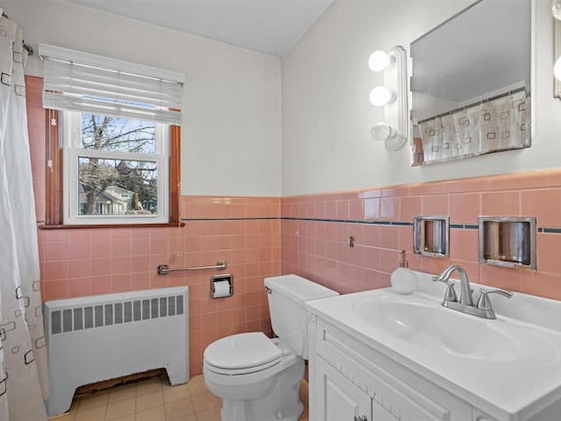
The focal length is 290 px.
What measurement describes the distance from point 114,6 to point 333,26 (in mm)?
1335

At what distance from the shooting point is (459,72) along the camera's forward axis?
3.58 feet

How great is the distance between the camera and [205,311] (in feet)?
6.91

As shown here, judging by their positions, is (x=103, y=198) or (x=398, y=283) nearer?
(x=398, y=283)

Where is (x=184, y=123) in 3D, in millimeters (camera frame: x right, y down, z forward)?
(-668, -606, 2050)

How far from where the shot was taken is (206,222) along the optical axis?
2.11 meters

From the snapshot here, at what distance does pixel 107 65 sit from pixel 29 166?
759 millimetres

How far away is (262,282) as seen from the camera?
229 cm

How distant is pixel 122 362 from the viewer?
1.82 metres

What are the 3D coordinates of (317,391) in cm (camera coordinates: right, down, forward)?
(14, 66, 107)

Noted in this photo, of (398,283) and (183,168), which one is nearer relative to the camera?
(398,283)

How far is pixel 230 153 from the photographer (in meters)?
2.19

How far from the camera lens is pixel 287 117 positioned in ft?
7.47

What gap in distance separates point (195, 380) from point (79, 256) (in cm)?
111

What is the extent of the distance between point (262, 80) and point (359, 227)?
1470 mm

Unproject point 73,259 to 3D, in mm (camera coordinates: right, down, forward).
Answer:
(-1243, 296, 1763)

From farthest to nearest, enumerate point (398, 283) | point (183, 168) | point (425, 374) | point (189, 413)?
point (183, 168)
point (189, 413)
point (398, 283)
point (425, 374)

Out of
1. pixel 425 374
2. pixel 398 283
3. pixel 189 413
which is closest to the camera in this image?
pixel 425 374

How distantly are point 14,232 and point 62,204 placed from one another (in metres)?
0.34

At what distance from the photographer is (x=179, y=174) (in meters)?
2.05

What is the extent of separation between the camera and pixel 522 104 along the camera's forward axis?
90 centimetres

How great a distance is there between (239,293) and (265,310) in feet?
0.88

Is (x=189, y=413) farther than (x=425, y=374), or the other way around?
(x=189, y=413)
